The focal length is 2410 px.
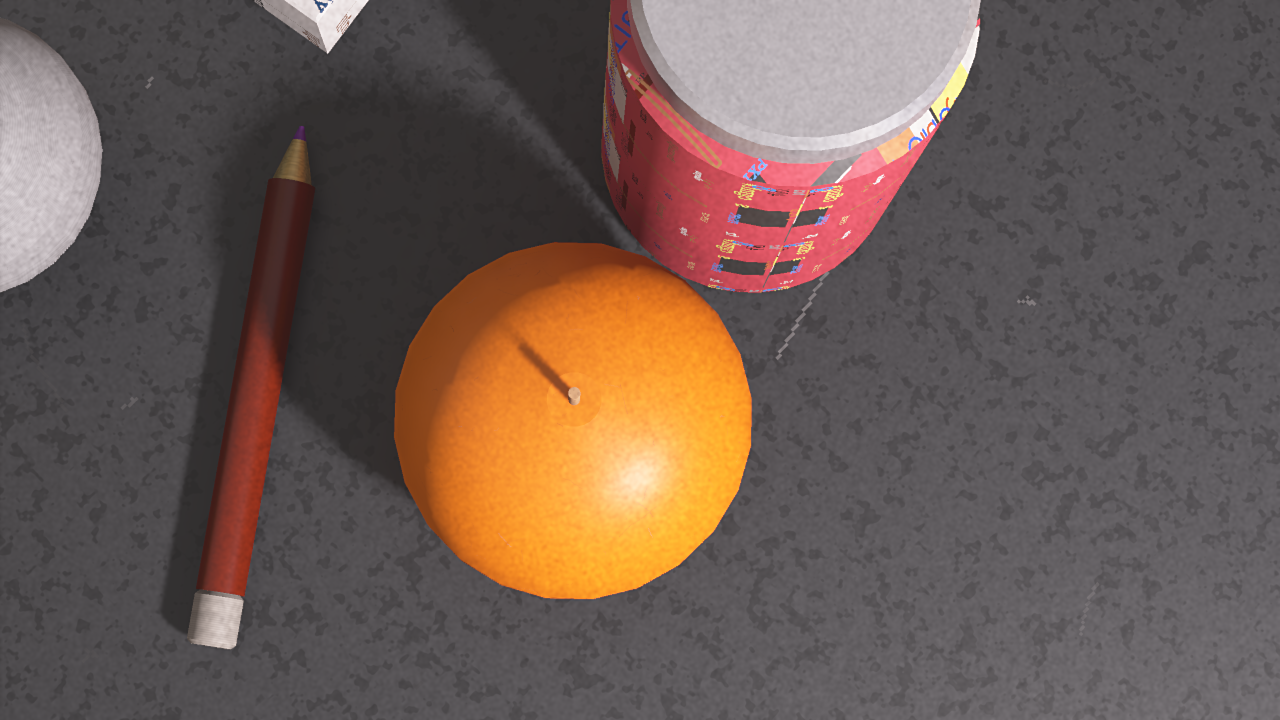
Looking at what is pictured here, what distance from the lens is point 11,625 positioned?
1.876 ft

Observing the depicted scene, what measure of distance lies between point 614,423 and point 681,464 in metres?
0.018

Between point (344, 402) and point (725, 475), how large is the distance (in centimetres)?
10.6

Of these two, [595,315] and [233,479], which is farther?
[233,479]

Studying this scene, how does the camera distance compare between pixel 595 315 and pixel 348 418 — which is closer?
pixel 595 315

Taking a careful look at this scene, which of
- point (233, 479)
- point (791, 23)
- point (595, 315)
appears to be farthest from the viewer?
point (233, 479)

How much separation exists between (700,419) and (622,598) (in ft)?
0.250

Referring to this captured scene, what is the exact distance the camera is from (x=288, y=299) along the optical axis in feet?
1.889

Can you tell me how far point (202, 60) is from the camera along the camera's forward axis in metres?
0.593

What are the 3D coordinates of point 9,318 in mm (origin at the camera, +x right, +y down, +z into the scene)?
(-152, -10, 582)

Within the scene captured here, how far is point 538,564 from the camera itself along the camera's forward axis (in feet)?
1.709

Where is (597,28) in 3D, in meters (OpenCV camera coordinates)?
(-0.011, -0.082, 0.597)

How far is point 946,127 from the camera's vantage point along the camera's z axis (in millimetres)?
597

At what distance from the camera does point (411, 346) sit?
1.767ft

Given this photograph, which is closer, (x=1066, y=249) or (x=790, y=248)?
(x=790, y=248)

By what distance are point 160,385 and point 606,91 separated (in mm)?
139

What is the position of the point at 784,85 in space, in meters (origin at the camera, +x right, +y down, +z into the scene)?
(0.027, -0.051, 0.448)

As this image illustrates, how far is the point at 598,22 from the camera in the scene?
0.598 m

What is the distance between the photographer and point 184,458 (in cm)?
57.9

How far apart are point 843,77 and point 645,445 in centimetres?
10.1

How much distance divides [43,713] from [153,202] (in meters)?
0.125

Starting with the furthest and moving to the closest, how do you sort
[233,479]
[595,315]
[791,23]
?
[233,479]
[595,315]
[791,23]

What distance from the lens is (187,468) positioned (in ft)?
1.898
